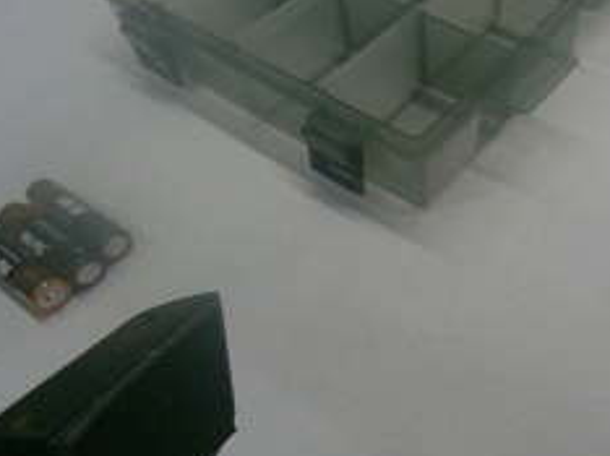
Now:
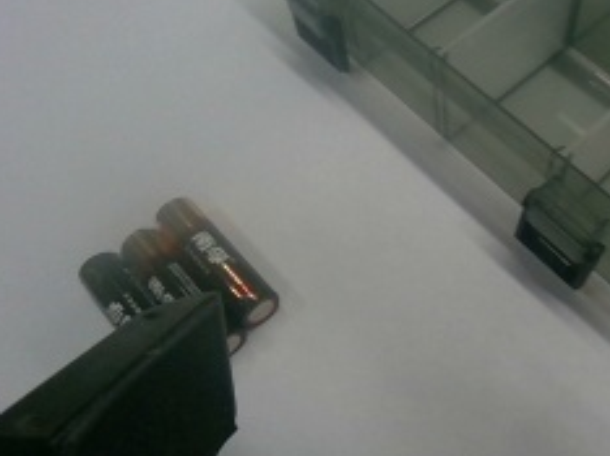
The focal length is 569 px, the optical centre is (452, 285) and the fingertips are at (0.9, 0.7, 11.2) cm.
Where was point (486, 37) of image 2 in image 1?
[271, 32]
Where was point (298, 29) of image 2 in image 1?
[139, 59]
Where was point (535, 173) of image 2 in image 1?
[307, 109]
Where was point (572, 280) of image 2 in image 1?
[353, 188]
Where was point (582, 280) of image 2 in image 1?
[361, 187]
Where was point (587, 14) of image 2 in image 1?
[352, 21]
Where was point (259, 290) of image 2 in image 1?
[113, 229]
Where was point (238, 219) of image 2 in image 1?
[95, 190]
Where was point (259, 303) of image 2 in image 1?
[112, 238]
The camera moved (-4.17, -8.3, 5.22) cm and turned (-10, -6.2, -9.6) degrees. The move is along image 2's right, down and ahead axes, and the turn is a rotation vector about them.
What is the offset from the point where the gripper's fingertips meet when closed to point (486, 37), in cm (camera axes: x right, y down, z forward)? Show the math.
In image 1: (271, 32)
Lens distortion: small
With the camera's turn undone = (271, 32) rotated by (10, 6.2, 9.6) degrees = (378, -114)
Disparity in y = -114 - 37 = -151 px
Pixels from centre = -114 - 285 = -399 px
Depth = (focal length * move down - pixels from centre * move ahead) / disparity = (569 * (-8.3) - (-399) * 5.22) / (-151) = (-4722.7 - (-2082.78)) / (-151) = -2639.92 / (-151) = 17.5 cm
Right of the camera = (x - centre x) * depth / focal length = (486 - 452) * 17.5 / 569 = 1.0 cm
Down from the camera = (y - centre y) * depth / focal length = (37 - 285) * 17.5 / 569 = -7.6 cm
Offset = (right, down, depth) - fingertips = (1.0, -7.6, 17.5) - (0.9, 0.7, 11.2) = (0.1, -8.3, 6.3) cm
If I closed now, would that point be between the fingertips? no
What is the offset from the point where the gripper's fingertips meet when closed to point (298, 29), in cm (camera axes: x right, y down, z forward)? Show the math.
In image 1: (139, 59)
Lens distortion: small
With the camera's turn undone = (139, 59) rotated by (10, 6.2, 9.6) degrees = (241, -98)
Disparity in y = -98 - 29 = -127 px
Pixels from centre = -98 - 285 = -383 px
Depth = (focal length * move down - pixels from centre * move ahead) / disparity = (569 * (-8.3) - (-383) * 5.22) / (-127) = (-4722.7 - (-1999.26)) / (-127) = -2723.44 / (-127) = 21.4 cm
Right of the camera = (x - centre x) * depth / focal length = (298 - 452) * 21.4 / 569 = -5.8 cm
Down from the camera = (y - centre y) * depth / focal length = (29 - 285) * 21.4 / 569 = -9.6 cm
Offset = (right, down, depth) - fingertips = (-5.8, -9.6, 21.4) - (0.9, 0.7, 11.2) = (-6.7, -10.3, 10.2) cm
If I closed now, would that point be between the fingertips? no
